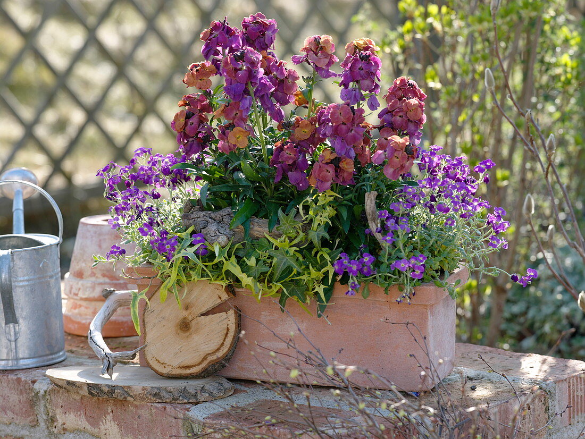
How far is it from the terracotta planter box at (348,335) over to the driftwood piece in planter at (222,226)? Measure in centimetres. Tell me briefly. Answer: Roughly 23cm in a straight line.
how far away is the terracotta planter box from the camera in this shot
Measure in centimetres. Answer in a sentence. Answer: It's roughly 135cm from the lens.
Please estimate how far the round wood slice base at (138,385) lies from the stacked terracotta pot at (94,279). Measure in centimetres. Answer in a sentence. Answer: I get 33cm.
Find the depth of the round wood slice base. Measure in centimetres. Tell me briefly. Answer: Depth: 133cm.
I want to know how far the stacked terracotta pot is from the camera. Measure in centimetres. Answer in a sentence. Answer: I'd say 161cm.
